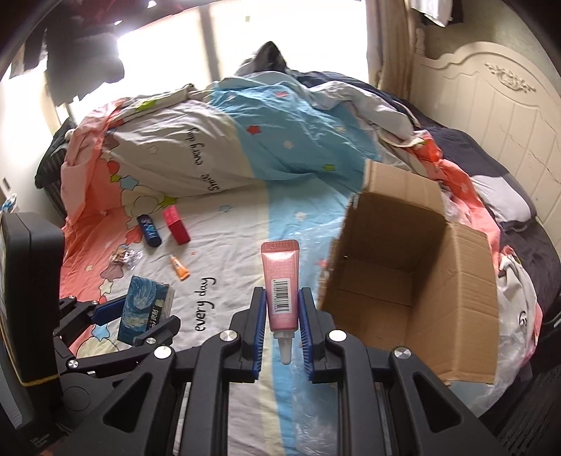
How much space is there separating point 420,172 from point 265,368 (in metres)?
0.606

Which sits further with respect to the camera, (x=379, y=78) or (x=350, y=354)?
(x=379, y=78)

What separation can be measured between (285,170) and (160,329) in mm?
510

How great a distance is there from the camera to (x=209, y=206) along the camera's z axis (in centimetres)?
56.6

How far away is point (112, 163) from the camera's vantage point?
1.574 ft

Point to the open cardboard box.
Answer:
[402,280]

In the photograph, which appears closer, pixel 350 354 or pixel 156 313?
pixel 350 354

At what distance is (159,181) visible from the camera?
53.4 centimetres

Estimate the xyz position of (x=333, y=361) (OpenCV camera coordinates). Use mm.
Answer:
(19, 44, 68)

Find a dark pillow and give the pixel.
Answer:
(504, 196)

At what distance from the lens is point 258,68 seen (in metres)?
0.537

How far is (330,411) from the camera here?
218mm

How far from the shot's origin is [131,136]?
479 mm

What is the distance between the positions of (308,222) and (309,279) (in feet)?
0.513

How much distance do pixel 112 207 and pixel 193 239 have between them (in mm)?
397

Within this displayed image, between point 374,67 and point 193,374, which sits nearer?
point 193,374

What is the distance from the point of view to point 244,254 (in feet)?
1.485

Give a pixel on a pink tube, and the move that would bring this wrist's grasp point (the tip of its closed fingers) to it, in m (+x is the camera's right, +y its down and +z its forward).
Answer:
[281,280], offset (-0.001, -0.013, -0.006)

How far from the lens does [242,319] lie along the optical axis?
3.61 inches

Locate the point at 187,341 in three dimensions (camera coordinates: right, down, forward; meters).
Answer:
(-0.169, 0.182, 0.332)
